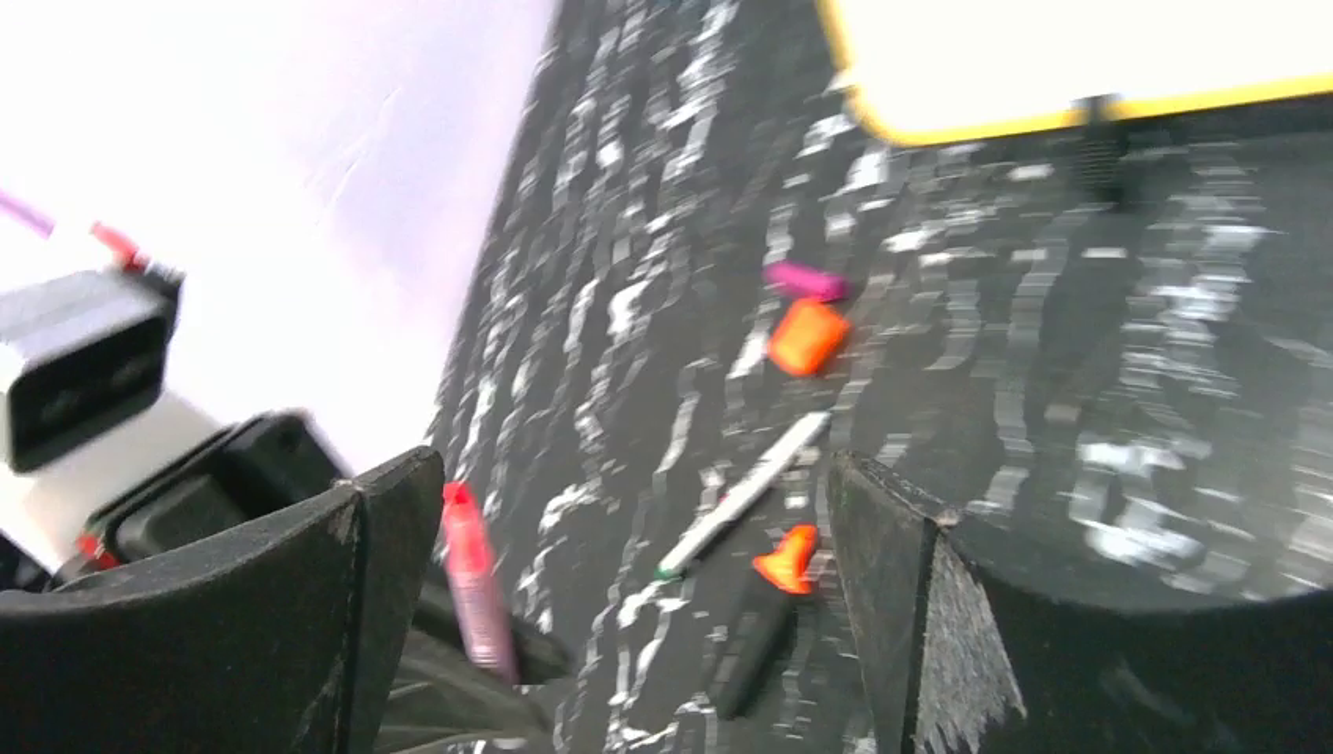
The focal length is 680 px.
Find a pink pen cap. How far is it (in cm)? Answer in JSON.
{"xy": [802, 281], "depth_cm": 35.7}
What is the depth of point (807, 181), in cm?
37.8
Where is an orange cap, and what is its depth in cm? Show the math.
Location: (780, 566)
Edges: (780, 588), (787, 532)
Size in pixels = √((787 − 780)² + (588 − 532)²) = 56 px
Physical size ≈ 2.6 cm
Depth = focal length × physical size / size in pixels = 680 × 2.6 / 56 = 31.6 cm
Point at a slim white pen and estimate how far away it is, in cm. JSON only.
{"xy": [807, 428], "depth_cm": 33.4}
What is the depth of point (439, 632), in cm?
17.0
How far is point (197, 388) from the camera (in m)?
0.559
